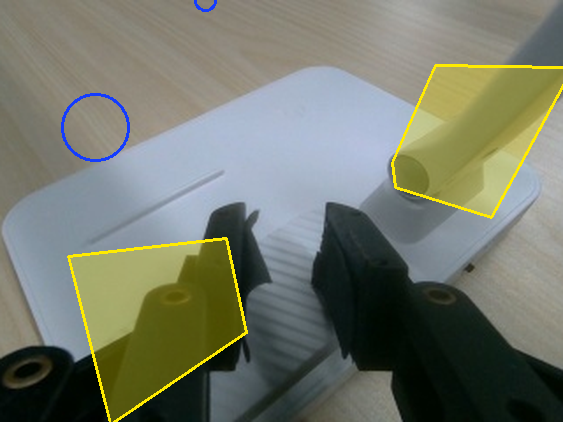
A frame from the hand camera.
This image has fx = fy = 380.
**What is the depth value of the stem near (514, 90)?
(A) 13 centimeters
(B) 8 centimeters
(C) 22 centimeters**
(B) 8 centimeters

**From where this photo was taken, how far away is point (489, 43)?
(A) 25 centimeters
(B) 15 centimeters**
(A) 25 centimeters

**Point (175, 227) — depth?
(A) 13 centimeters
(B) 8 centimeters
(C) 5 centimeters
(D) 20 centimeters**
(A) 13 centimeters

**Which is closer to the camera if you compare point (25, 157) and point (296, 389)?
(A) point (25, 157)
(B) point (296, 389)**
(B) point (296, 389)

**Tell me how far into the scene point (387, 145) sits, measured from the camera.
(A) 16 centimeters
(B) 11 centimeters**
(A) 16 centimeters

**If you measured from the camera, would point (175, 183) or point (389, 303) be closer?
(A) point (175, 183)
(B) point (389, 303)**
(B) point (389, 303)

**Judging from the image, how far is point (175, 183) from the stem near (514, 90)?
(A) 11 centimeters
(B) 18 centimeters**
(A) 11 centimeters

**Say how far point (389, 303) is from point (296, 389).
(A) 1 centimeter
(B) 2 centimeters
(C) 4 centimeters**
(C) 4 centimeters

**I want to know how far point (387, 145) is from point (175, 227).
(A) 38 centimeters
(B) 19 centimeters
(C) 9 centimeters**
(C) 9 centimeters

